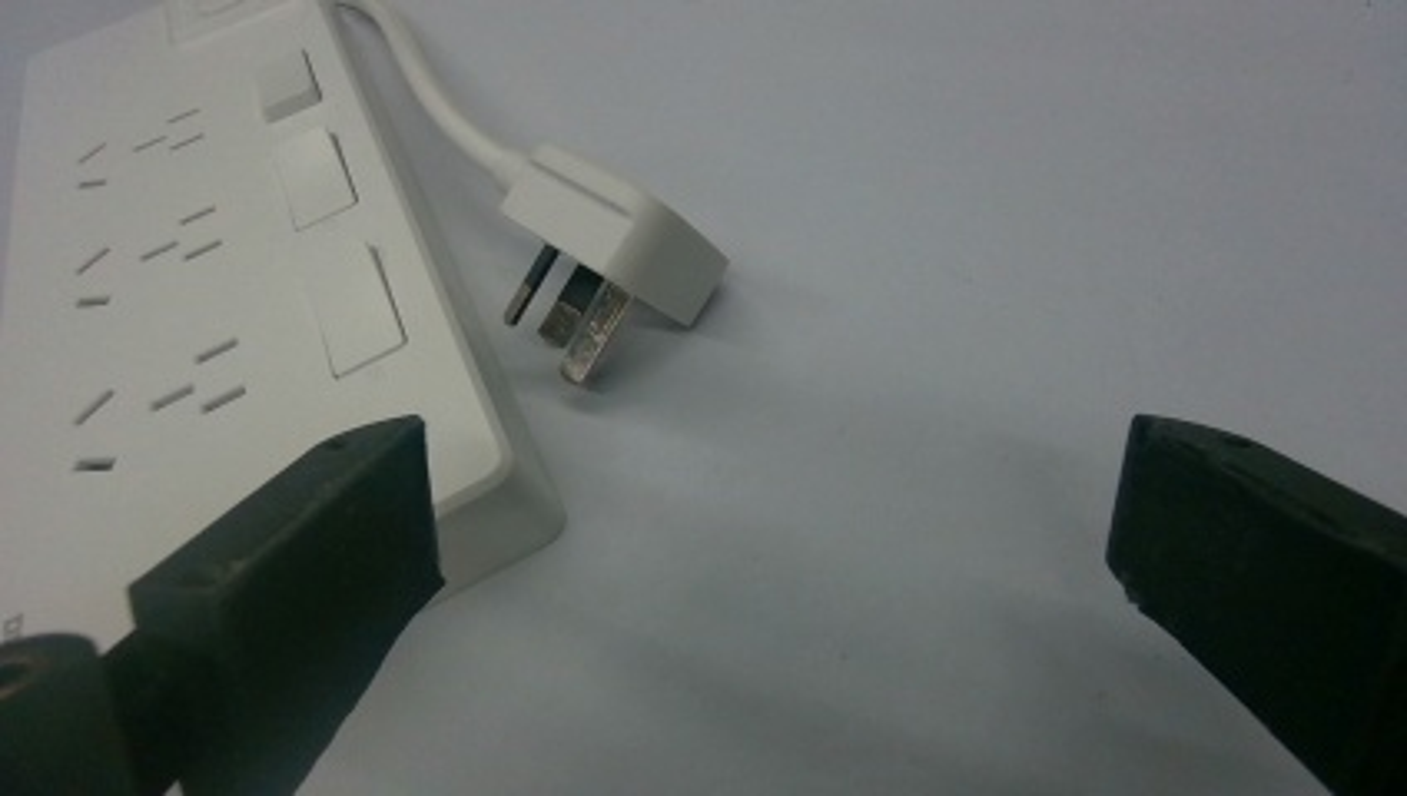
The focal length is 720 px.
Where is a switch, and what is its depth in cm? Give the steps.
Position in the image: (320, 194)
Edges: (283, 187), (343, 165)
Size in the image = √((343 − 283)² + (187 − 165)²) = 64 px
Physical size ≈ 1.4 cm
Depth = focal length × physical size / size in the image = 720 × 1.4 / 64 = 15.7 cm
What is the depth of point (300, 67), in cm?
18.5
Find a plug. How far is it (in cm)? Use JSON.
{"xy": [648, 257], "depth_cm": 12.7}
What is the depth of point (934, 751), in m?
0.104
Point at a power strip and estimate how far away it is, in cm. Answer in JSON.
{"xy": [230, 316], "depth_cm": 14.0}
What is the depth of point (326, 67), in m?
0.184
